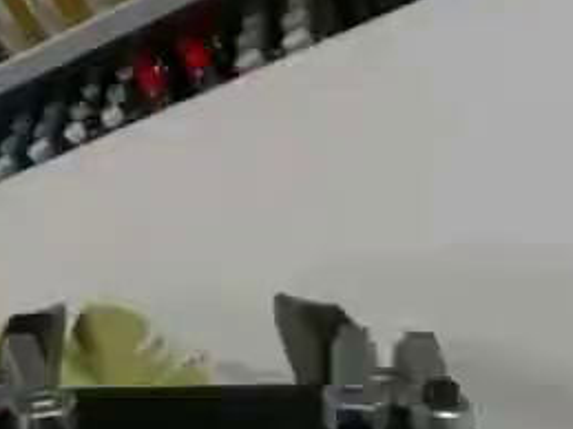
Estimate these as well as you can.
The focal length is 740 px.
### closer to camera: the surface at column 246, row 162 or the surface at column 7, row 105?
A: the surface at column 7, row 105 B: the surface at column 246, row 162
B

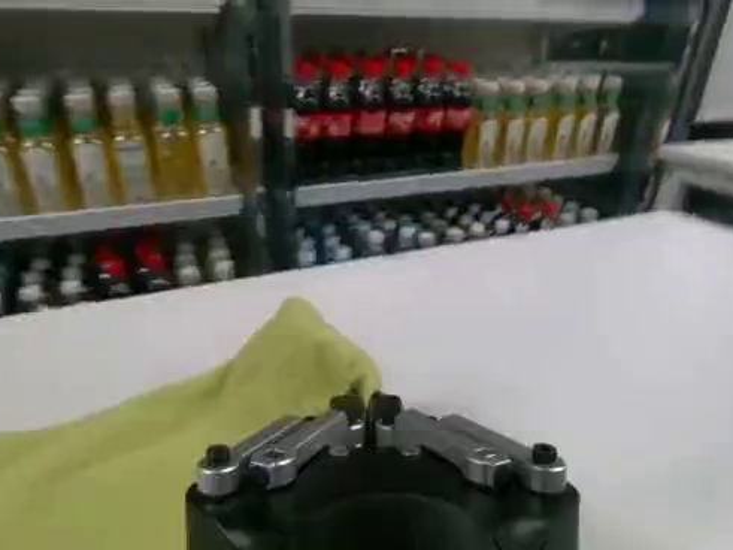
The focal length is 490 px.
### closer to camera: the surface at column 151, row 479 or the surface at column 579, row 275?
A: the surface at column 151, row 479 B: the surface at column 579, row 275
A

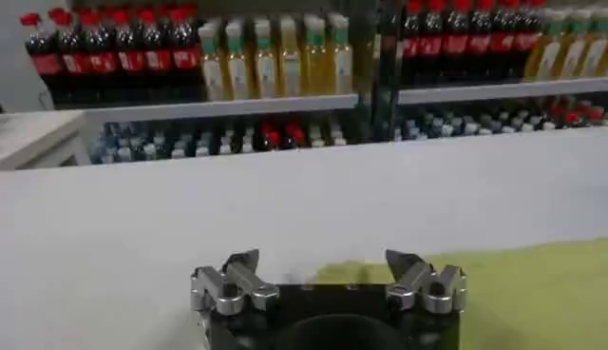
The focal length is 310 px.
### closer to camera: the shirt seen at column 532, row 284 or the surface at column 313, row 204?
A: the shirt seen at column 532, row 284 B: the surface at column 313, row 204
A

